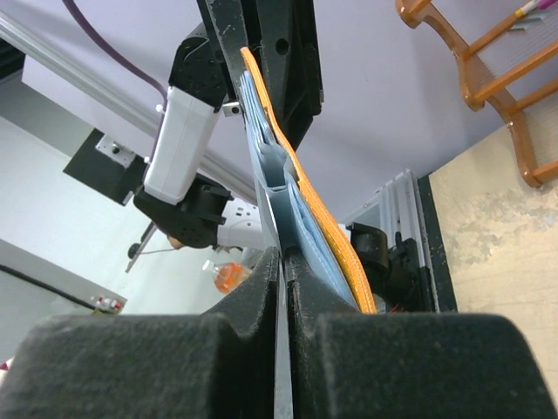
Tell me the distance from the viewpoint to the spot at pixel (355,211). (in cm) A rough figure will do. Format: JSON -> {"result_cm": 86}
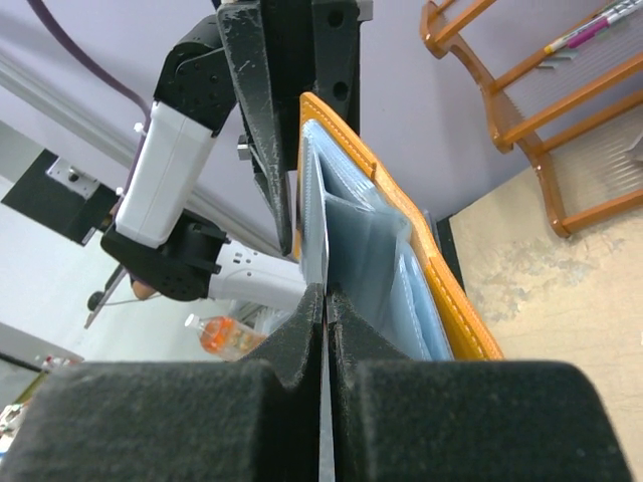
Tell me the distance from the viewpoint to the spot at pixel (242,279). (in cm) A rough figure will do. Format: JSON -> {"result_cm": 48}
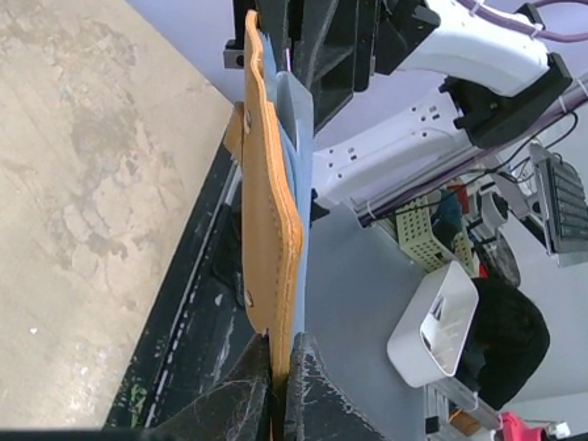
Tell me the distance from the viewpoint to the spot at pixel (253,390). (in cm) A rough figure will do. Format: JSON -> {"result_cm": 10}
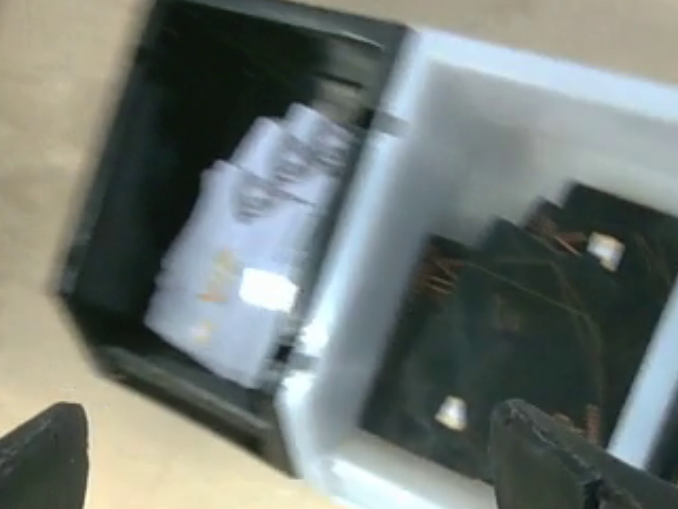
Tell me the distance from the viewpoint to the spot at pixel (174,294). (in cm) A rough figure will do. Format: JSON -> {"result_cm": 39}
